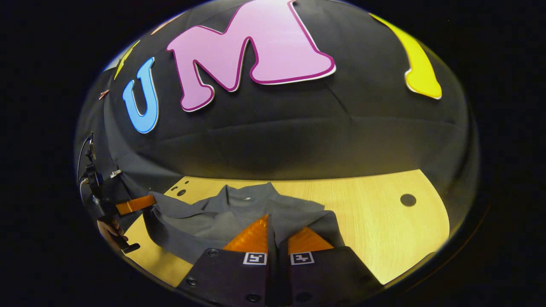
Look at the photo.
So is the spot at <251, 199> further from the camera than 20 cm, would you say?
Yes.
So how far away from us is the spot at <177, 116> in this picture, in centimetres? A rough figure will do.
About 31 cm.
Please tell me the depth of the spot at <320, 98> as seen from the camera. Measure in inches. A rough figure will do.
About 9 in.
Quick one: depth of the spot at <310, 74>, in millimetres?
About 189 mm.
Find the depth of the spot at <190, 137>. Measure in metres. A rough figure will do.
About 0.36 m.
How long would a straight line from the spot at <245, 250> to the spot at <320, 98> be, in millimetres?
About 273 mm.
